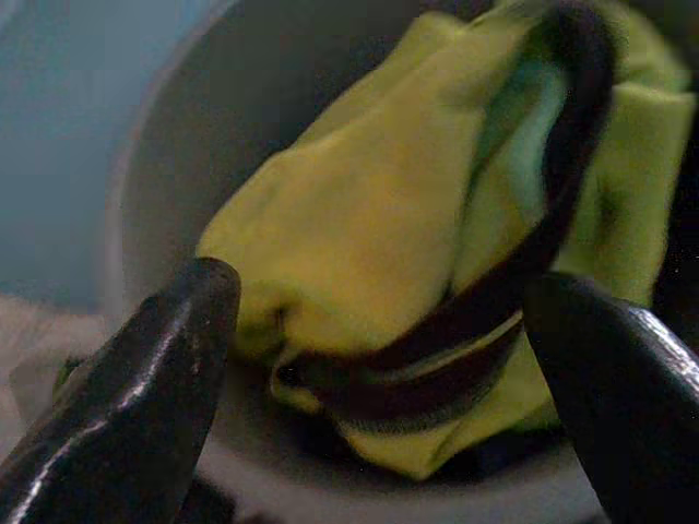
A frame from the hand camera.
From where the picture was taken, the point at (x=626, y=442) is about 68 mm away.
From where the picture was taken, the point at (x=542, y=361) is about 95 mm away.
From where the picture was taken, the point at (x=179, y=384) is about 67 mm away.
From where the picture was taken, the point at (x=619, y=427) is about 70 mm away.
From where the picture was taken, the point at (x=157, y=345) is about 65 mm away.
